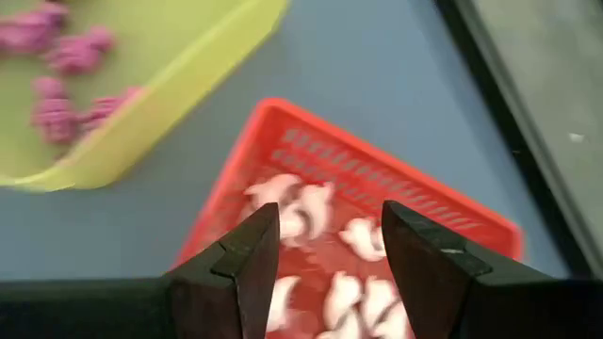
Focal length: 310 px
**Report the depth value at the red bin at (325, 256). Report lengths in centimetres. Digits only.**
18.2

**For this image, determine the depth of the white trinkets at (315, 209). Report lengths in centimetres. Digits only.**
17.9

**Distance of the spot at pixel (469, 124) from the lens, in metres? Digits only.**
0.243

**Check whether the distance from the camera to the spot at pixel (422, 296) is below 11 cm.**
yes

